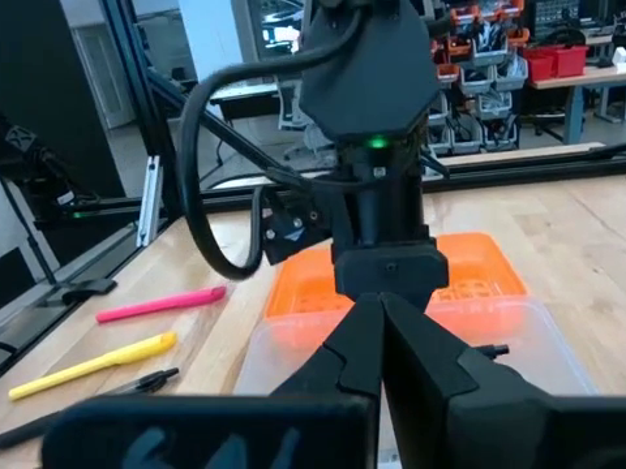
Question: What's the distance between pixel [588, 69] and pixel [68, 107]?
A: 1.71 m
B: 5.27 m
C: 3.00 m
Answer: C

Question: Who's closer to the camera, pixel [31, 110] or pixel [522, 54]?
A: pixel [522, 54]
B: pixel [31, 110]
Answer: A

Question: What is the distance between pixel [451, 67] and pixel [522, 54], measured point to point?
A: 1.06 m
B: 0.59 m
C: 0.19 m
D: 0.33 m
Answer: D

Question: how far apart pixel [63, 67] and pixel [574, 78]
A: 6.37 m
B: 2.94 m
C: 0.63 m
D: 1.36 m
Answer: B

